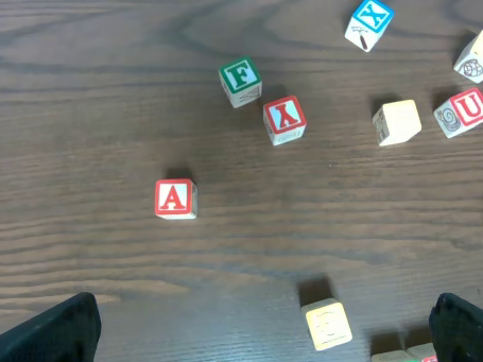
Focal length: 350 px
Depth aside, aligning with the green-lettered cube at (240, 75) needs a move of 20 mm left and 29 mm up.
The left/right gap between the gripper fingers and the yellow-faced cube at (325, 312) measures 50 mm right.
Along where the gripper points, the separation between its tips and the green-lettered cube at (240, 75) is 255 mm.
